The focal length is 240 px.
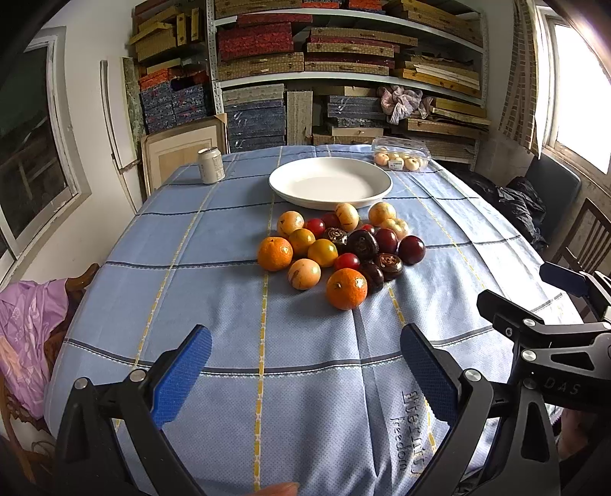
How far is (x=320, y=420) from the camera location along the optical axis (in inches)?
6.75

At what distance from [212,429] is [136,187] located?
174.8 centimetres

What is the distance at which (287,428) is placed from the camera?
6.58 inches

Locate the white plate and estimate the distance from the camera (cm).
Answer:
(330, 183), 51.0 cm

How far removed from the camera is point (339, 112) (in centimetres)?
128.3

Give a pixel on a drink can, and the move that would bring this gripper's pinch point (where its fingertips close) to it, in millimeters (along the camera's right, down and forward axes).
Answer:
[211, 164], offset (-242, -275, 395)

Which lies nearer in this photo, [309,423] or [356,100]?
[309,423]

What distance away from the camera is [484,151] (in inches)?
50.86

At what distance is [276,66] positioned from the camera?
3.436ft

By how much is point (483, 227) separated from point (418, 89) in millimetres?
1402

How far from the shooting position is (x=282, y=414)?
0.177m

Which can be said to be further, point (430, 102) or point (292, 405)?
point (430, 102)

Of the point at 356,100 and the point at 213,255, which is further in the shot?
the point at 356,100

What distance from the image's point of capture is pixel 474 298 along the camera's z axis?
261mm

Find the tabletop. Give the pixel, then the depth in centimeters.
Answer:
(228, 324), 25.4 centimeters

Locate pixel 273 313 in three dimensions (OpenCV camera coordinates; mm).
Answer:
(-39, 62, 266)

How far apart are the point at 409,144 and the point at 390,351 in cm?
60.2

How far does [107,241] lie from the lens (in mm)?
1061

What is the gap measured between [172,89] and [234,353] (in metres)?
1.772

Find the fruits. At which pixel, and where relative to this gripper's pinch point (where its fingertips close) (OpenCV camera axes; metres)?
(332, 251), offset (0.033, -0.045, 0.174)

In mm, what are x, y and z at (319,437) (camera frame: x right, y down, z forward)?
(10, 152, 159)
